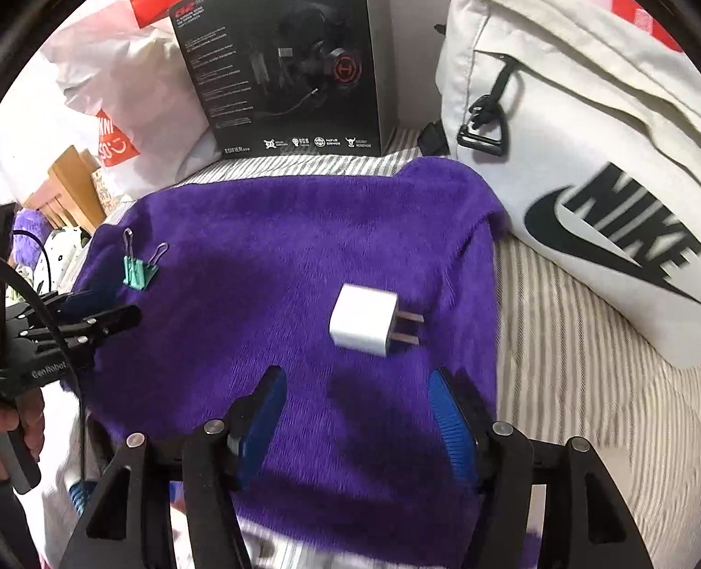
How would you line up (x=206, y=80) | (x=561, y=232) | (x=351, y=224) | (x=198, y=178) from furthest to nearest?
(x=198, y=178), (x=206, y=80), (x=351, y=224), (x=561, y=232)

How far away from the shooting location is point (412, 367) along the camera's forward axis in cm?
14.0

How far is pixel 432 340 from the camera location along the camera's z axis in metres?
0.146

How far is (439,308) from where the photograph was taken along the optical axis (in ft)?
0.514

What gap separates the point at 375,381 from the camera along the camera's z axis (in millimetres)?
139

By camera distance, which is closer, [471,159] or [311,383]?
[311,383]

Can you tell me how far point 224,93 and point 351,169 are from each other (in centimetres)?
17.3

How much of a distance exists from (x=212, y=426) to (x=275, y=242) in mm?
157

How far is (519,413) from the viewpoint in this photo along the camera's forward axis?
0.394 ft

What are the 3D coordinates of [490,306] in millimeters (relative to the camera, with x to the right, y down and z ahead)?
(66, 10, 122)

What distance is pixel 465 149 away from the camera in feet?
0.542

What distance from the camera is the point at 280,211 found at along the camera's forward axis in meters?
0.214

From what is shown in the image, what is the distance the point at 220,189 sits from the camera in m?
0.220

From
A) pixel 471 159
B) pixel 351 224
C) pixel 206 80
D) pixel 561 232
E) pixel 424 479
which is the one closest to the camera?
pixel 424 479

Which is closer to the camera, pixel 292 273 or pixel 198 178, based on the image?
pixel 292 273

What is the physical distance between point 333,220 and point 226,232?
0.096 metres

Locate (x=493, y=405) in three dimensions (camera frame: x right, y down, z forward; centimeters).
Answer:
(5.7, 4.8, 9.6)

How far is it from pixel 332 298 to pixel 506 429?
0.125 meters

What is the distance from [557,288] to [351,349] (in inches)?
5.76

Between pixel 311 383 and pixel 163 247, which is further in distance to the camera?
pixel 163 247

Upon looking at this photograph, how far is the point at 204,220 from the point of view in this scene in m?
0.233

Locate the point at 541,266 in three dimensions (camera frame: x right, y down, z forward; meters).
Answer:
(0.137, -0.015, 0.171)

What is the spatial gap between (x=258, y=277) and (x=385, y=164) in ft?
0.549
